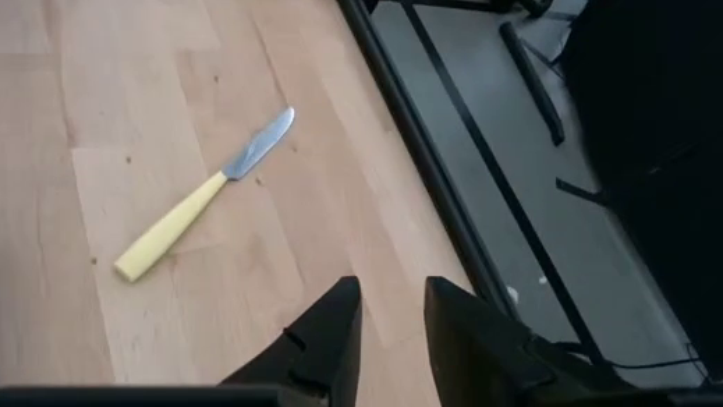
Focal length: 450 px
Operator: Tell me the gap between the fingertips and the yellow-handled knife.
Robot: approximately 27.1 centimeters
